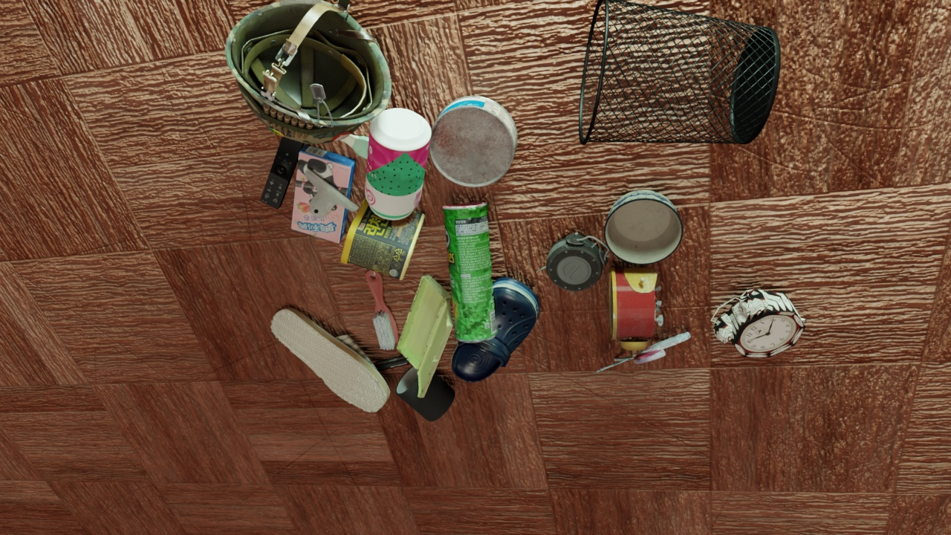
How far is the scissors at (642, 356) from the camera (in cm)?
116.7
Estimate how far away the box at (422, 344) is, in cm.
121.6
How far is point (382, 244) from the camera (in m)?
1.06
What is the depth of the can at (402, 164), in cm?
102.9
